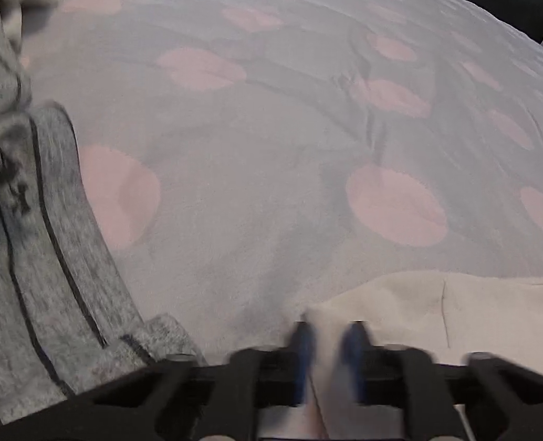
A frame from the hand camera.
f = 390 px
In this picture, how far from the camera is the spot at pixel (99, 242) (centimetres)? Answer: about 17.2 cm
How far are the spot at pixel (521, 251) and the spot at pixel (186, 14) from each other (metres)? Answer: about 0.387 m
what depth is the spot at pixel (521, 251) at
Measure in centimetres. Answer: about 25.4 cm
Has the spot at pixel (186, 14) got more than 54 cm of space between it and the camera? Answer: no
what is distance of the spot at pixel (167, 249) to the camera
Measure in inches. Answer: about 7.3 in
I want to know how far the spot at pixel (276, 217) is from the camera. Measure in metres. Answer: about 0.213 m
